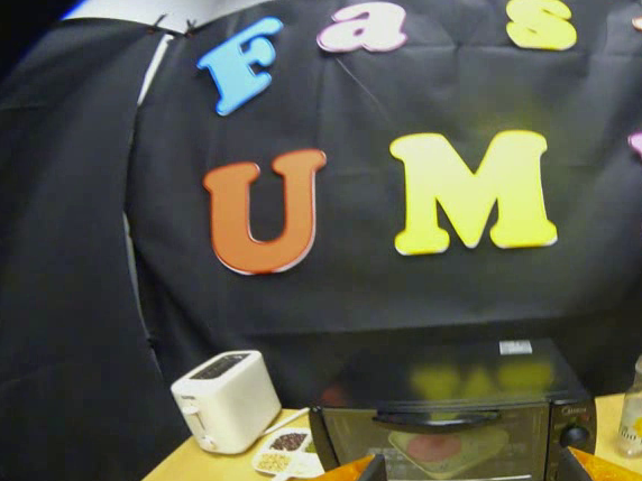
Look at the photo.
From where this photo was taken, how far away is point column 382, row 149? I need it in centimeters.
73.8 centimetres
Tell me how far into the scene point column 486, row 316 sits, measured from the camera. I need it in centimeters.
62.5 centimetres
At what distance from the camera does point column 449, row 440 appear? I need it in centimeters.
30.7 centimetres
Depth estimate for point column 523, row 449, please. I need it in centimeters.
27.1 centimetres
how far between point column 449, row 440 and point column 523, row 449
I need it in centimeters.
8.4 centimetres
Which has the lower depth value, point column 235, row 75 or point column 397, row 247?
point column 397, row 247
